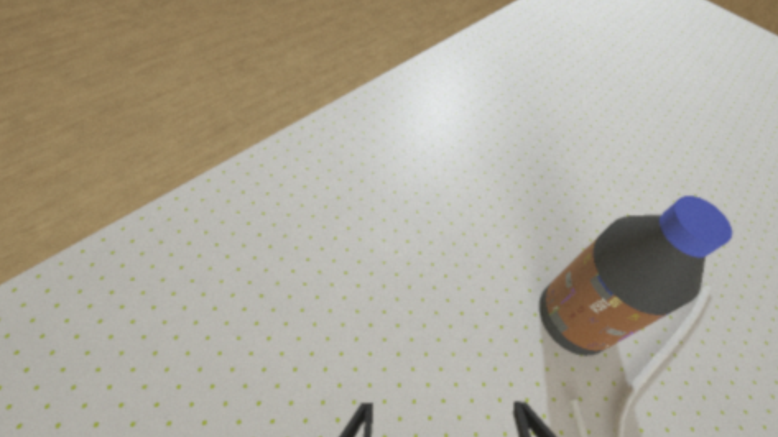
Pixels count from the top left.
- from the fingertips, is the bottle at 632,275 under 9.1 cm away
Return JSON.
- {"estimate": false}
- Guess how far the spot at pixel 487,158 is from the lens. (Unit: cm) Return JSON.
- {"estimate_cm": 42.2}
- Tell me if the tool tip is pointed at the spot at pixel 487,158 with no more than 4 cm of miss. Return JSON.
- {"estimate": false}
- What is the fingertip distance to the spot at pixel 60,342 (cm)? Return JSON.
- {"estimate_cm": 26.8}
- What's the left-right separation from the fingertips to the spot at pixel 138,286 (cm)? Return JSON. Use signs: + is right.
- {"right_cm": -19.4}
